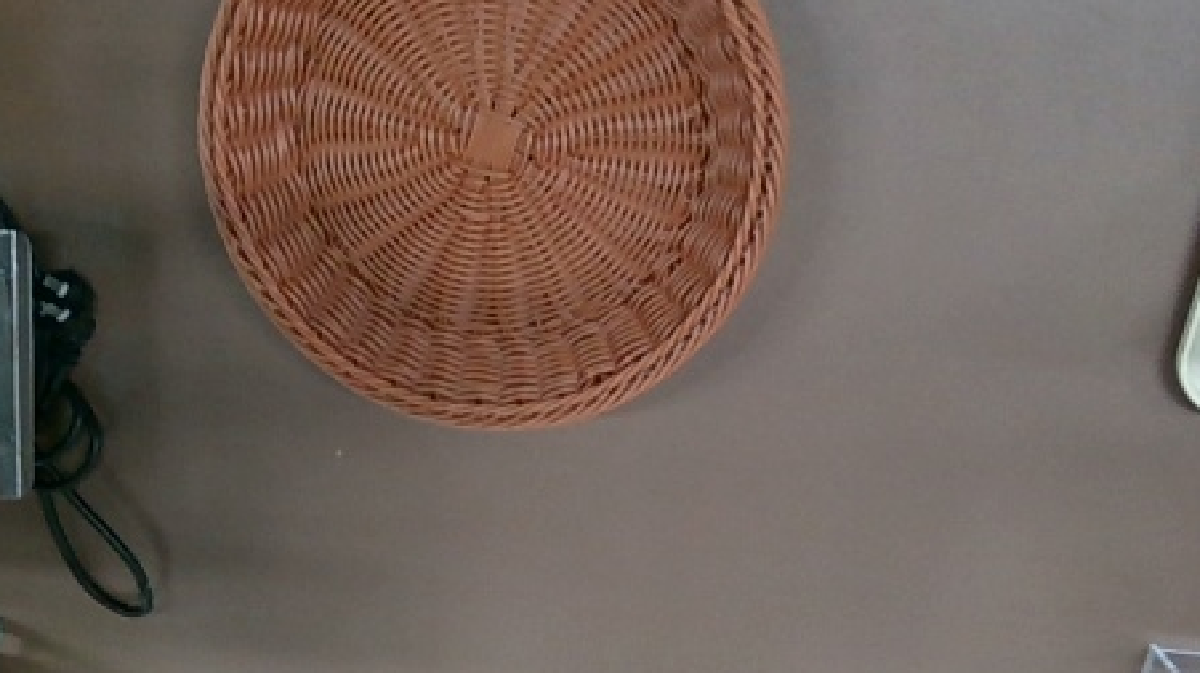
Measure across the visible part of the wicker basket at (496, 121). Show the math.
True size ≈ 29.2 cm
Opposite edges: (200, 126), (783, 126)
Size in the image = 783 - 200 = 583 px
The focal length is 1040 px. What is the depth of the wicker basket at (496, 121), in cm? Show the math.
Depth = focal length · true size / size in the image = 1040 · 29.2 / 583 = 52.1 cm
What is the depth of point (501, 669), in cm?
67.3
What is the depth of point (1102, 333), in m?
0.570
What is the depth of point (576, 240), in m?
0.566
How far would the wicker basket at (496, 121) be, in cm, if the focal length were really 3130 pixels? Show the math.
Depth = focal length · true size / size in the image = 3130 · 29.2 / 583 = 156.8 cm
